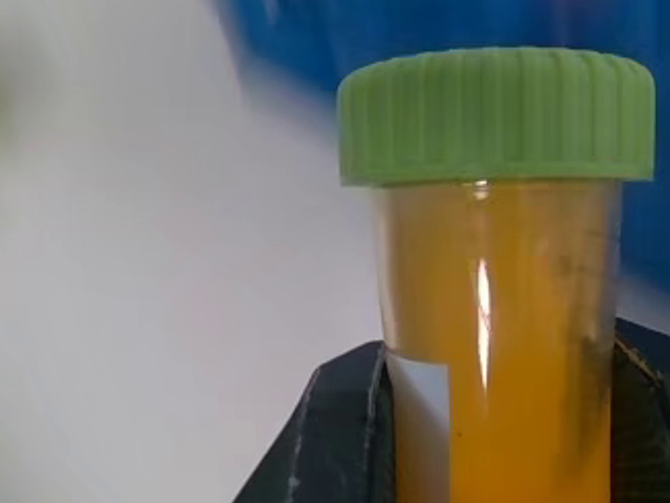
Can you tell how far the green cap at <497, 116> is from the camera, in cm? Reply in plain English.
The green cap at <497, 116> is at a depth of 7.3 centimeters.
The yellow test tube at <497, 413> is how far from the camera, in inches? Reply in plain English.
The camera is separated from the yellow test tube at <497, 413> by 3.0 inches.
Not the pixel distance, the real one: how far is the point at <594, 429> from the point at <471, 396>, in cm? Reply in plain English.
In the real scene, the point at <594, 429> and the point at <471, 396> are separated by 1.3 centimeters, point to point.
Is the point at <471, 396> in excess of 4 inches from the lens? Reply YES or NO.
NO
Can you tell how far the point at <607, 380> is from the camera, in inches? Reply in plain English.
Seen from the camera, the point at <607, 380> lies at a depth of 3.2 inches.
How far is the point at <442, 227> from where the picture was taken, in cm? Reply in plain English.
From where the picture was taken, the point at <442, 227> is about 7.8 centimeters away.
